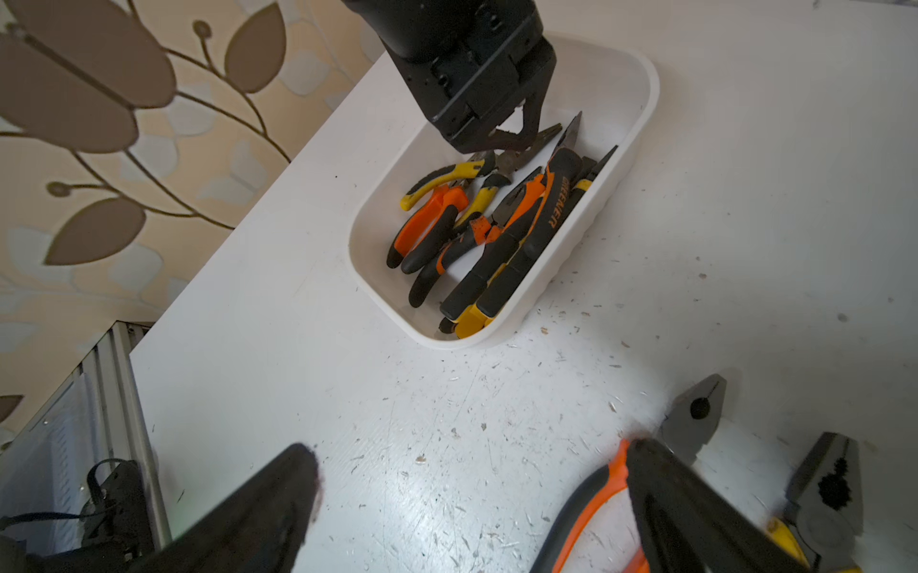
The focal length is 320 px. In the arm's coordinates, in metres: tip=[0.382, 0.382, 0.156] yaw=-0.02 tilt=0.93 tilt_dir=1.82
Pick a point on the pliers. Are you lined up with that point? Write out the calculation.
Pliers: pixel (817, 528)
Where the gripper would land if lowered straight down: (539, 448)
Error right in the image: about 0.132 m
Error up in the image: about -0.030 m
Image right, in the arm's axes = (cos(yaw), sin(yaw)) = (cos(-0.02), sin(-0.02)) = (1.000, -0.020)
Image up, in the arm's axes = (-sin(yaw), cos(yaw)) = (0.020, 1.000)
Move = error right * image right + error up * image up = 0.132 * (1.000, -0.020) + (-0.030) * (0.020, 1.000) = (0.131, -0.033) m
New position = tip + move = (0.382, 0.382) + (0.131, -0.033) = (0.513, 0.349) m
Distance to move = sqrt(0.131^2 + (-0.033)^2) = 0.135 m
Lined up (within 0.02 m)? 0.135 >= 0.02, so no
